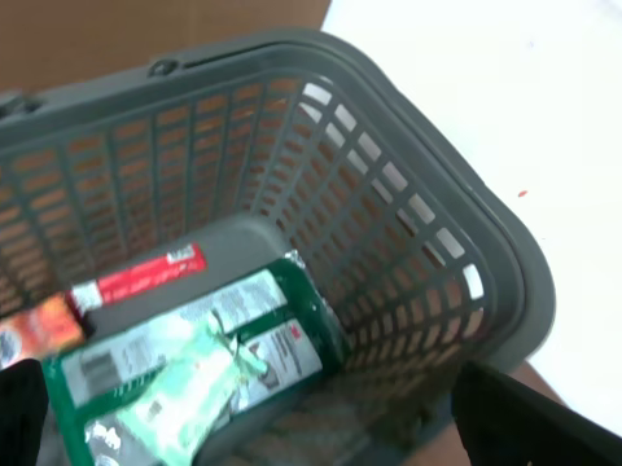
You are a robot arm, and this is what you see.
**I need the approach-axis distance from the fingertips to the red bar wrapper @ <182, 263>. Reply in plain English.**
For the fingertips to be even with the red bar wrapper @ <182, 263>, the arm must advance 36.0 centimeters.

**Sideways adjustment for the green packet @ <274, 312>? Reply in plain English.**
The left/right gap between the gripper fingers and the green packet @ <274, 312> measures 2.4 centimeters right.

**Would a move to the left bring the gripper in line with the red bar wrapper @ <182, 263>?**
yes

**How far does the grey basket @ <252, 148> sit from the gripper fingertips? Reply in plain English.**
The gap between the jaw tips and the grey basket is about 35.9 centimeters.

**How far does the hand have to reach forward to get level with the green packet @ <274, 312>? Reply in plain English.**
Along the gripper's pointing direction, the green packet @ <274, 312> lies ahead of the fingertips by 32.0 centimeters.

